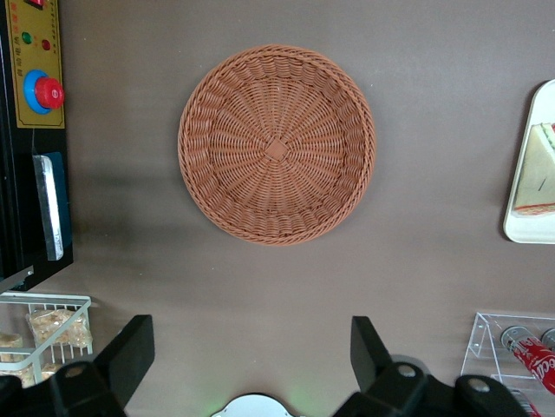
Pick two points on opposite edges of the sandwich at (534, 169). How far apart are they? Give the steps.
Actual span ≈ 14.9 cm
Edge pixels: (534, 125), (534, 215)
Apparent span = 215 - 125 = 90 px
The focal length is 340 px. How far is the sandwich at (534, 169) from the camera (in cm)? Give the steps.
Distance from the camera = focal length * actual span / apparent span = 340 * 14.9 / 90 = 56.3 cm
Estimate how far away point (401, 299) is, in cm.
62.5
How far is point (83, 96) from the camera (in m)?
0.537
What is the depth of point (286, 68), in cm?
48.8
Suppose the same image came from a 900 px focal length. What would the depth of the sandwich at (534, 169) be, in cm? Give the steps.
Distance from the camera = focal length * actual span / apparent span = 900 * 14.9 / 90 = 149.0 cm
